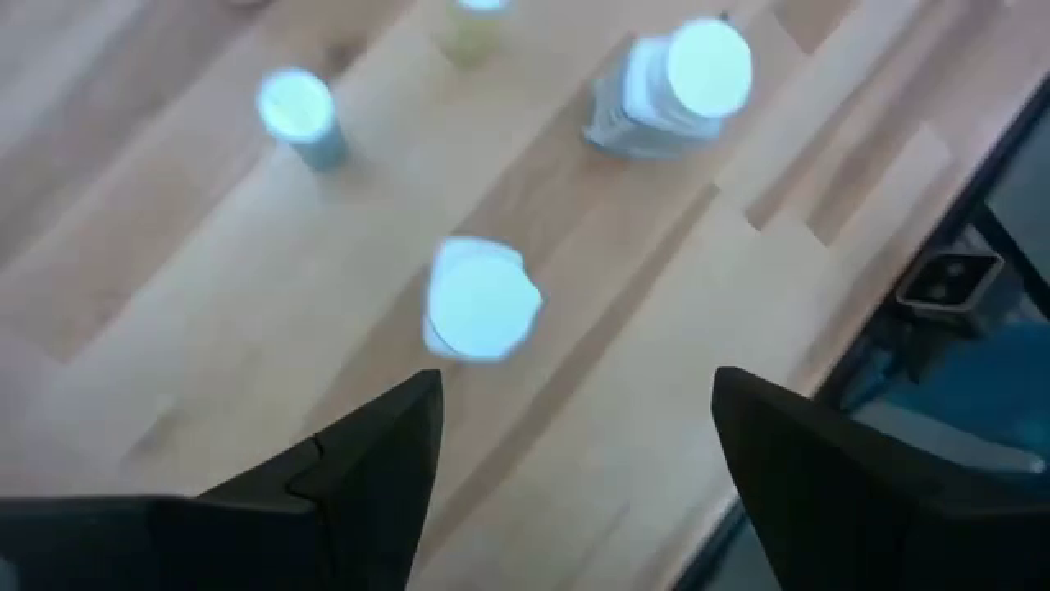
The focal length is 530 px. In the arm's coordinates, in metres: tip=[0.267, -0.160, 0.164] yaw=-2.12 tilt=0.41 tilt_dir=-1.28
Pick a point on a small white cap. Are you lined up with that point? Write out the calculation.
Small white cap: at (292, 99)
Going straight down, the gripper lands at: (492, 343)
Gap right in the image ≈ -0.068 m
Gap up in the image ≈ 0.088 m
Image right, in the arm's axes = (cos(yaw), sin(yaw)) = (cos(-2.12), sin(-2.12)) = (-0.522, -0.853)
Image up, in the arm's axes = (-sin(yaw), cos(yaw)) = (0.853, -0.522)
Move = gap right × image right + gap up × image up = -0.068 × (-0.522, -0.853) + 0.088 × (0.853, -0.522) = (0.111, 0.012) m
Target = tip + move = (0.267, -0.160) + (0.111, 0.012) = (0.378, -0.148) m
Distance to move = √(0.111² + 0.012²) = 0.112 m
Lined up (within 0.02 m)? 0.112 ≥ 0.02, so no
